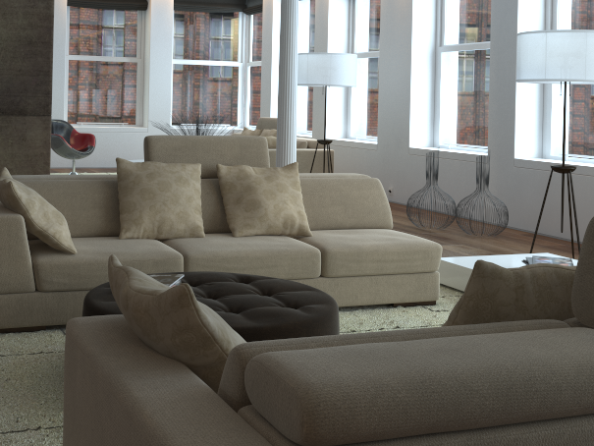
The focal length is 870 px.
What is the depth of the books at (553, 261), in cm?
512.7
